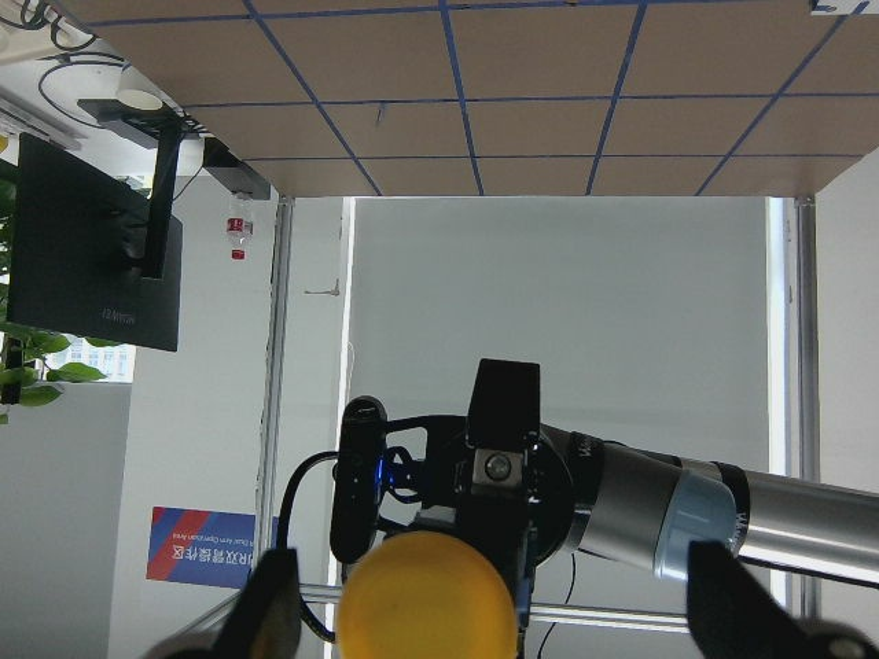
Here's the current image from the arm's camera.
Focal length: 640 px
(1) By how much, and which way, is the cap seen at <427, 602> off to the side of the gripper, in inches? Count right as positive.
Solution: -0.6
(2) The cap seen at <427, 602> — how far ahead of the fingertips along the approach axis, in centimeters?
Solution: 0.8
